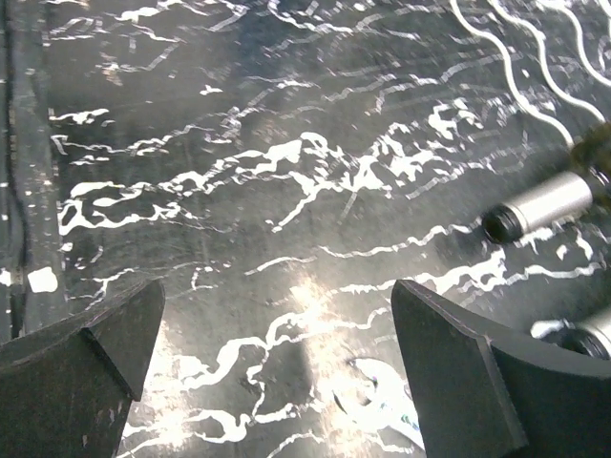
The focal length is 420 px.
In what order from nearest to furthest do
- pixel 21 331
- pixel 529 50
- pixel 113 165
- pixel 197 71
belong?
1. pixel 21 331
2. pixel 113 165
3. pixel 197 71
4. pixel 529 50

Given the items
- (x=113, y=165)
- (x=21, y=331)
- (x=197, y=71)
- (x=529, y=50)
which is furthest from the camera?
(x=529, y=50)

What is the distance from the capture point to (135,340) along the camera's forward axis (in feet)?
0.39

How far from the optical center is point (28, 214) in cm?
30.3

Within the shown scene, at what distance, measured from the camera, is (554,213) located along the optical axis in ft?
0.94

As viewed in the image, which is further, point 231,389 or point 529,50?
point 529,50

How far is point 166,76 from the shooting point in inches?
13.64

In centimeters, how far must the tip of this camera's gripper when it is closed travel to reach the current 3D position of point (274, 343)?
15.6

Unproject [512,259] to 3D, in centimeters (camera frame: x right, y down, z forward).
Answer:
(16.0, 2.4, 33.0)

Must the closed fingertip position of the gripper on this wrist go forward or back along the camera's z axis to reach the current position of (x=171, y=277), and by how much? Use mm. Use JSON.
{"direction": "forward", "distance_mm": 149}

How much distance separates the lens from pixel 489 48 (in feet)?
1.28

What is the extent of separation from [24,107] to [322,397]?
1.080 feet

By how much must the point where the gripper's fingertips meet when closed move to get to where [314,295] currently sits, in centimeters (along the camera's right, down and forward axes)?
(1.7, 2.8, 15.6)

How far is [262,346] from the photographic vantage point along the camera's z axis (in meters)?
0.29

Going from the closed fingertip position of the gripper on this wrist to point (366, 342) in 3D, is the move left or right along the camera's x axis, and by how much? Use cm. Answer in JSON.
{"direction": "right", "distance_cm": 5.3}

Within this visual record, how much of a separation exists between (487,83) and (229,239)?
267 millimetres

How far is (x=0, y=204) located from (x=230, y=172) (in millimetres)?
178

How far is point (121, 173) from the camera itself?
12.49 inches

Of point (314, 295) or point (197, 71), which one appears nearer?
point (314, 295)

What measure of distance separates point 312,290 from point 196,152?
14.4cm

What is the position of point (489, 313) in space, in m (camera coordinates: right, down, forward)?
(0.137, 0.063, 0.315)

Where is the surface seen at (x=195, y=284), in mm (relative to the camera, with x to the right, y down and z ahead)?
(-81, 41, 298)

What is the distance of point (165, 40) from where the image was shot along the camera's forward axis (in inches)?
14.05

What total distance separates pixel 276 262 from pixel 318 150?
10.0 cm

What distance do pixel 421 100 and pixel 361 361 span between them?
225 millimetres

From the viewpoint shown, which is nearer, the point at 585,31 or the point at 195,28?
the point at 195,28

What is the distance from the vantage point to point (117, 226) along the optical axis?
30.5 cm
